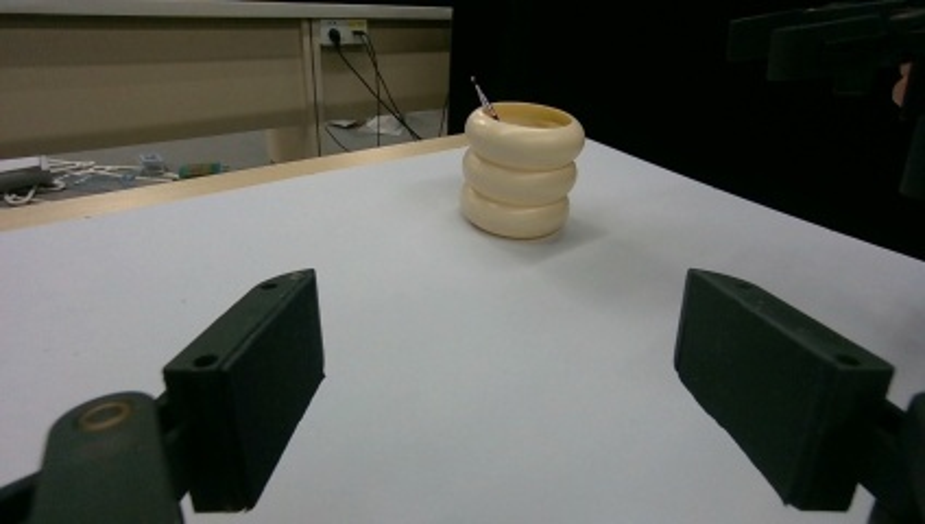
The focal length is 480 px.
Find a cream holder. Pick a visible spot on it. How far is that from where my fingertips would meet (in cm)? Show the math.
Where the fingertips would meet: at (502, 293), depth ≈ 11.4 cm
Cream holder: at (529, 145), depth ≈ 37.1 cm
Forward = object depth − fingertip depth = 37.1 − 11.4 = 25.7 cm
Right of the fingertips ≈ 4.3 cm
Down from the fingertips ≈ -9.9 cm
Straight-line distance = √(forward² + right² + down²) = √(25.7² + 4.3² + (-9.9)²) = 27.9 cm
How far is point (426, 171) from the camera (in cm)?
54.1
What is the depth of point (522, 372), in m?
0.287
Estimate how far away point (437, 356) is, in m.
0.293
